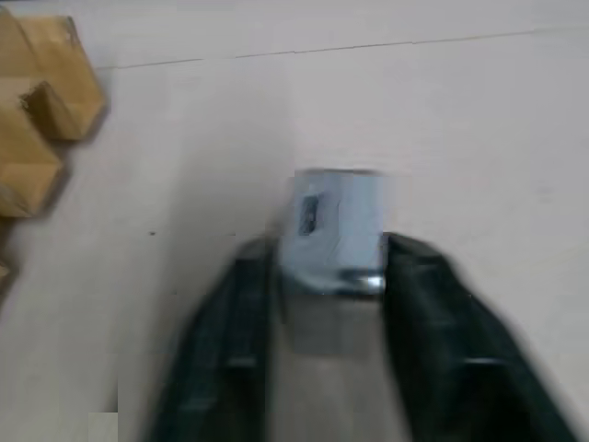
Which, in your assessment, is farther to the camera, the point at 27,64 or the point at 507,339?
the point at 27,64

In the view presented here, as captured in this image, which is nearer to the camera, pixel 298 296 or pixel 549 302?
pixel 298 296

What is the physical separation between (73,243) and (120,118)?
0.230ft

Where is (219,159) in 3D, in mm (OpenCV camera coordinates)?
(-29, -24, 151)

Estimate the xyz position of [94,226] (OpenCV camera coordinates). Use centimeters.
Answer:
(-7.0, 0.3, 13.0)

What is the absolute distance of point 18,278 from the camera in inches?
4.60

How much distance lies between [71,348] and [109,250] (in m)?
0.033

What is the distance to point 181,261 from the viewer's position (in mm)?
120

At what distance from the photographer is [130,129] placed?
16.4cm

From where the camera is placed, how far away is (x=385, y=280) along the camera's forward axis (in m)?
0.080

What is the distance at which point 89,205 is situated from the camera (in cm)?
13.6

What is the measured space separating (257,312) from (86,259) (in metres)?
0.083

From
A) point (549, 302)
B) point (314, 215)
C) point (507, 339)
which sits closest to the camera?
point (507, 339)

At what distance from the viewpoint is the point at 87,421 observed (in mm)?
91

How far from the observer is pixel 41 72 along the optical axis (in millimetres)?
140

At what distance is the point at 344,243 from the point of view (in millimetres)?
80

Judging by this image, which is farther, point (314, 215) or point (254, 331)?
point (314, 215)

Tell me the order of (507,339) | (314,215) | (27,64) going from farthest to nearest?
(27,64), (314,215), (507,339)

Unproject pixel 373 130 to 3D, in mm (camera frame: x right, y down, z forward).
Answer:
(36, -39, 161)

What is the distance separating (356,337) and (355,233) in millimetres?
27

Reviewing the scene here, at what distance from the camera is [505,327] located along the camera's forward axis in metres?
0.063
